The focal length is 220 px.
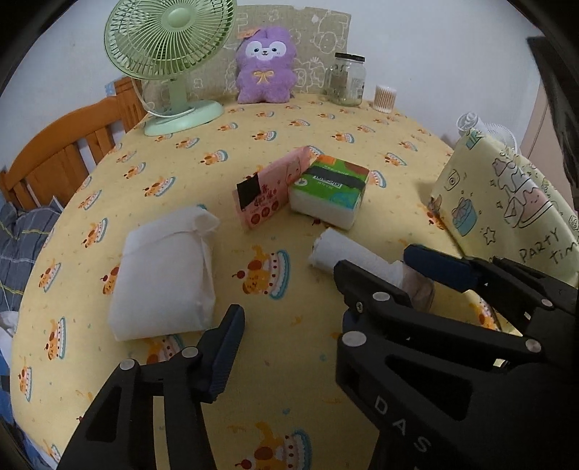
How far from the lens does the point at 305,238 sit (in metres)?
0.17

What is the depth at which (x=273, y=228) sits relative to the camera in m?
0.17

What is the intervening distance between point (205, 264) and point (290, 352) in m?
0.07

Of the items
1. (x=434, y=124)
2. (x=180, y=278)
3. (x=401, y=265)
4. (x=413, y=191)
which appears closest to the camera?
(x=180, y=278)

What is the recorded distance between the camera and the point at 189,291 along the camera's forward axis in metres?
0.11

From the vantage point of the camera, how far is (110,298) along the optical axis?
0.12 meters

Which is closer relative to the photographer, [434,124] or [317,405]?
[317,405]

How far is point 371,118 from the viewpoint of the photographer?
0.39 metres

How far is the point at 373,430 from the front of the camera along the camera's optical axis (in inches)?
3.31

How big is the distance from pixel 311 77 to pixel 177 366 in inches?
25.92

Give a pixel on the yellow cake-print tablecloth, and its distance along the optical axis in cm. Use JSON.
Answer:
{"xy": [282, 144], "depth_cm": 26.7}

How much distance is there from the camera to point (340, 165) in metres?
0.19

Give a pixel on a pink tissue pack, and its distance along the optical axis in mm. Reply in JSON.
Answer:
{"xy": [269, 189], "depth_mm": 161}

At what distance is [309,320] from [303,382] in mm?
37

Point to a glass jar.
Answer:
[345,79]

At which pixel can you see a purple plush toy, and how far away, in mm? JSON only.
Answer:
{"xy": [265, 67], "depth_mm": 353}

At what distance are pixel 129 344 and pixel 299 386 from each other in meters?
0.11

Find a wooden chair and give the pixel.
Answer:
(69, 152)

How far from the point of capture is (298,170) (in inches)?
7.07

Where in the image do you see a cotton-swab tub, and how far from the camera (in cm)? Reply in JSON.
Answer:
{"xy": [385, 98], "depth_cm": 42.6}

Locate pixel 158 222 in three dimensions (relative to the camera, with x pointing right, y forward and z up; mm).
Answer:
(-93, 135, 21)

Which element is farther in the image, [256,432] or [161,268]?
[161,268]

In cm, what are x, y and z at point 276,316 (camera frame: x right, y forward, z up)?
(-0.9, 12.6, -3.7)
